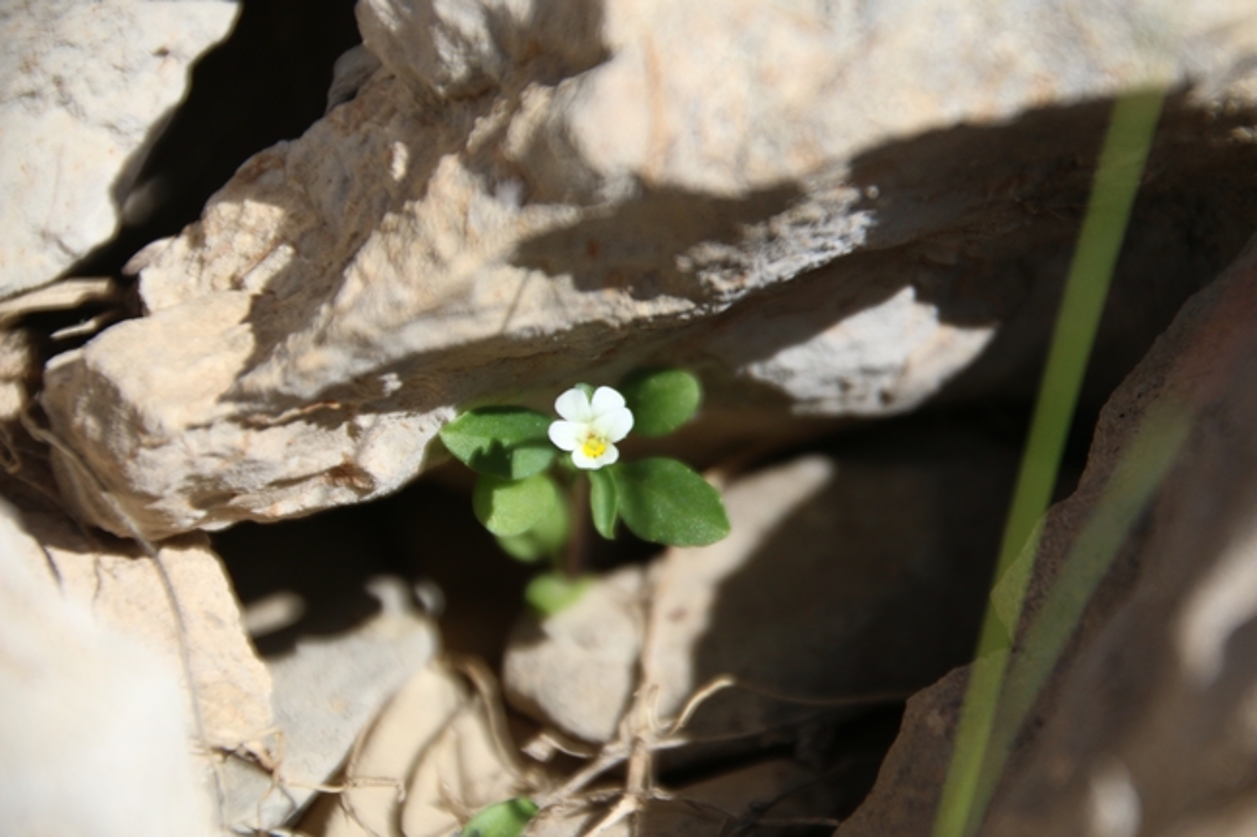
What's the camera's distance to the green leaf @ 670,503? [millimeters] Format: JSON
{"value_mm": 176}
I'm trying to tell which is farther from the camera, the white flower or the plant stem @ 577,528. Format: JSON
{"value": "plant stem"}
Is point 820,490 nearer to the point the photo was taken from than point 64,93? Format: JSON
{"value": false}
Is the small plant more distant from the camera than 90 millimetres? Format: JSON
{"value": true}
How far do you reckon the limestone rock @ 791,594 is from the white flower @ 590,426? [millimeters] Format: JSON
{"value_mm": 42}
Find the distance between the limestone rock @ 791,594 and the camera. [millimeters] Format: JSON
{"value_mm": 195}
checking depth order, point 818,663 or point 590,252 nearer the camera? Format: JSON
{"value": "point 590,252"}
